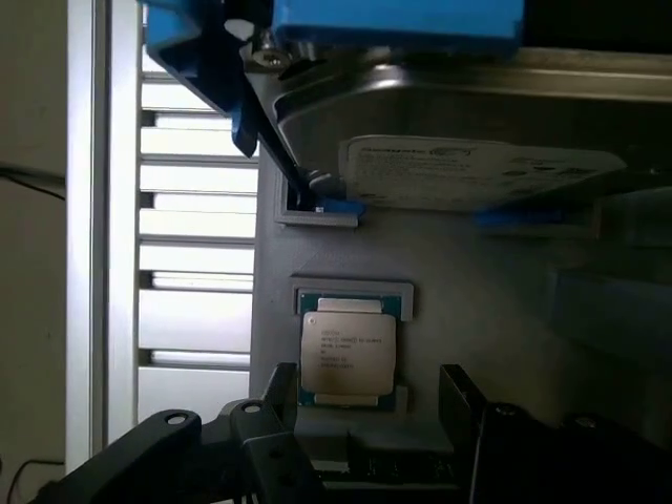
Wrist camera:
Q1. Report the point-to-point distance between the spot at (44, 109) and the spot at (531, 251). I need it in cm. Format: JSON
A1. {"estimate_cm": 120.8}

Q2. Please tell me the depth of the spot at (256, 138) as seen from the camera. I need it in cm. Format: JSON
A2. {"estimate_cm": 8.0}

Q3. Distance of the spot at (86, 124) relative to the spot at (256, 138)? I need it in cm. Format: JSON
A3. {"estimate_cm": 16.7}

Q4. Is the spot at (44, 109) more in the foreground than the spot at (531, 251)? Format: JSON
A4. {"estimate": false}

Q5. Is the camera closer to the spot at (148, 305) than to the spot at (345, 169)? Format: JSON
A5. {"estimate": false}

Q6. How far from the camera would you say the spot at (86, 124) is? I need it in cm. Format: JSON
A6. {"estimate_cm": 20.1}

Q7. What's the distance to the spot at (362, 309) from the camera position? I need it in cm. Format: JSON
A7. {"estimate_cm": 18.7}

